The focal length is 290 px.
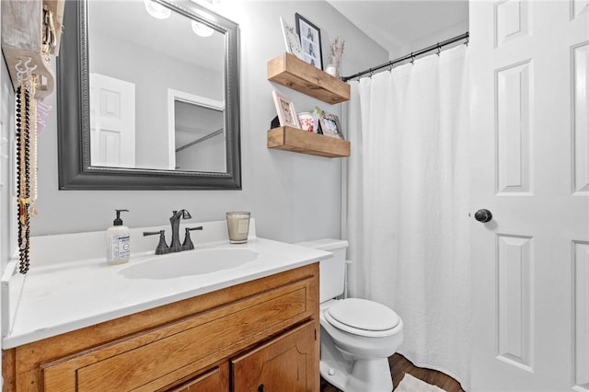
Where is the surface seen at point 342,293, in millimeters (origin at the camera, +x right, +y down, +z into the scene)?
(311, 625, 1876)

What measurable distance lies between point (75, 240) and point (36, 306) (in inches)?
17.5

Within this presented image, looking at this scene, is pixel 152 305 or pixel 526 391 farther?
pixel 526 391

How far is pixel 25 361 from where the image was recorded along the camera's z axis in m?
0.56

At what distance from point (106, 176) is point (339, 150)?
1311 millimetres

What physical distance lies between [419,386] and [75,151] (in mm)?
1973

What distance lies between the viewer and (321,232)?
2.02m

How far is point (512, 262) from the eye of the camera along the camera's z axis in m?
1.37

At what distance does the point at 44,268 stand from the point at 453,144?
1.94m

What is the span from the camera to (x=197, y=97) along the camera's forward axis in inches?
54.8

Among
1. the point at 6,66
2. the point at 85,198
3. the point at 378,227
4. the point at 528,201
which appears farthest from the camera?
the point at 378,227

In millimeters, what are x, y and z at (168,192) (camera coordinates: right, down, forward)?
(-560, -14, 1300)

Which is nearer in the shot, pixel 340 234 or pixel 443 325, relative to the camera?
pixel 443 325

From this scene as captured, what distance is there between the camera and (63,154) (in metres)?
1.04

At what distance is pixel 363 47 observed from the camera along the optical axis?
7.89 ft

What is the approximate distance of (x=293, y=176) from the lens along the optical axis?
5.98 ft

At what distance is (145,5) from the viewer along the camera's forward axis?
125cm

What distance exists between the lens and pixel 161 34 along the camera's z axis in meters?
1.29

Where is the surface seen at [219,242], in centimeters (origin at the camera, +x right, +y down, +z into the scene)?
(-37, 23, 142)

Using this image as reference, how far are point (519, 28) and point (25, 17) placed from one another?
179cm

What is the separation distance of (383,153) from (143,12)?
4.92 ft

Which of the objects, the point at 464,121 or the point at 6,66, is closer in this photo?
the point at 6,66

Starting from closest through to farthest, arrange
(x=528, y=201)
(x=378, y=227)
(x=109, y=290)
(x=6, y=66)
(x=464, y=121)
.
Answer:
(x=6, y=66) → (x=109, y=290) → (x=528, y=201) → (x=464, y=121) → (x=378, y=227)
